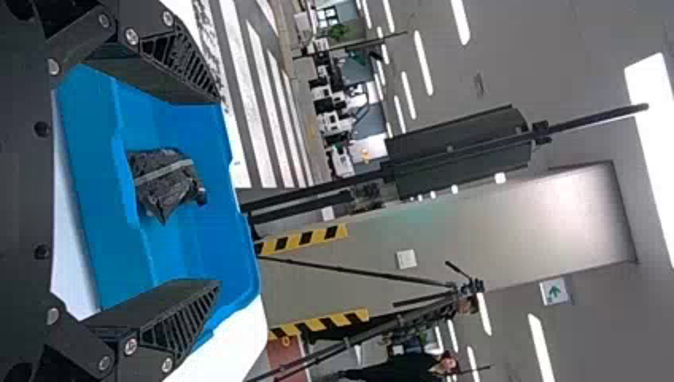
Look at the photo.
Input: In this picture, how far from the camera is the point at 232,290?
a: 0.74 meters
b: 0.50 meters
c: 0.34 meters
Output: b
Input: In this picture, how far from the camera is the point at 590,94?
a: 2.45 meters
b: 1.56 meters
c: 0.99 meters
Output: a
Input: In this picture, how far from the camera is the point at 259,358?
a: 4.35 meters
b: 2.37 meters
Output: b
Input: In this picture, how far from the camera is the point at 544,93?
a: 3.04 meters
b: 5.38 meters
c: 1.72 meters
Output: a
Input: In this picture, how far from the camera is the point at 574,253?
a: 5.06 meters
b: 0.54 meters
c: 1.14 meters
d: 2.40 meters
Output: d
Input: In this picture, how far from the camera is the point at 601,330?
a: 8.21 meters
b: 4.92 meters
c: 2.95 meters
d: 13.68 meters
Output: c
